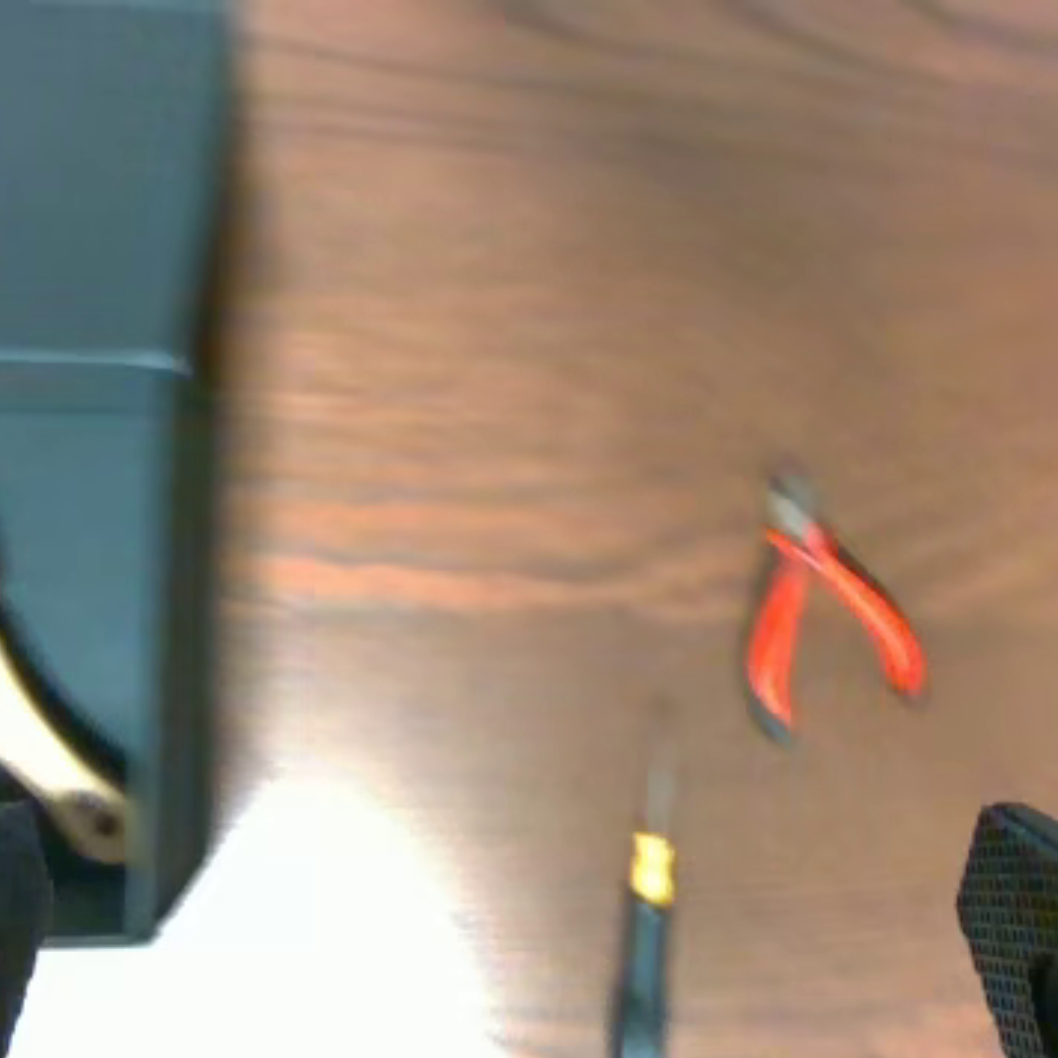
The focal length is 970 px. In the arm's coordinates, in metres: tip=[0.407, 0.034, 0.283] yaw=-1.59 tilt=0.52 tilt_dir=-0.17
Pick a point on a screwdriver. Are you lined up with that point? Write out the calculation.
Screwdriver: at (640, 1008)
Where the gripper would land: (435, 683)
Offset right in the picture ~ 0.080 m
Offset up in the picture ~ -0.125 m
Picture right, in the arm's axes = (cos(yaw), sin(yaw)) = (cos(-1.59), sin(-1.59)) = (-0.019, -1.000)
Picture up, in the arm's axes = (-sin(yaw), cos(yaw)) = (1.000, -0.019)
Move = offset right * picture right + offset up * picture up = 0.080 * (-0.019, -1.000) + (-0.125) * (1.000, -0.019) = (-0.127, -0.078) m
Target = tip + move = (0.407, 0.034) + (-0.127, -0.078) = (0.280, -0.044) m
Length of the move = sqrt((-0.127)**2 + (-0.078)**2) = 0.149 m
Lined up (within 0.02 m)? 0.149 >= 0.02, so no
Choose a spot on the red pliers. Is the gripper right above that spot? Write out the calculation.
Red pliers: at (806, 551)
Where the gripper would land: (435, 683)
Offset right in the picture ~ 0.149 m
Offset up in the picture ~ 0.053 m
Picture right, in the arm's axes = (cos(yaw), sin(yaw)) = (cos(-1.59), sin(-1.59)) = (-0.019, -1.000)
Picture up, in the arm's axes = (-sin(yaw), cos(yaw)) = (1.000, -0.019)
Move = offset right * picture right + offset up * picture up = 0.149 * (-0.019, -1.000) + 0.053 * (1.000, -0.019) = (0.050, -0.150) m
Target = tip + move = (0.407, 0.034) + (0.050, -0.150) = (0.457, -0.116) m
Length of the move = sqrt(0.050**2 + (-0.150)**2) = 0.158 m
Lined up (within 0.02 m)? 0.158 >= 0.02, so no
